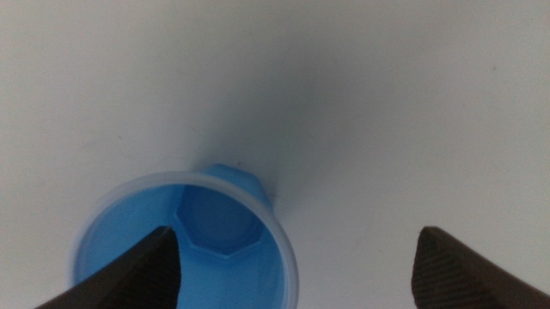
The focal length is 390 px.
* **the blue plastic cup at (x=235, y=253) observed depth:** 7.7 inches
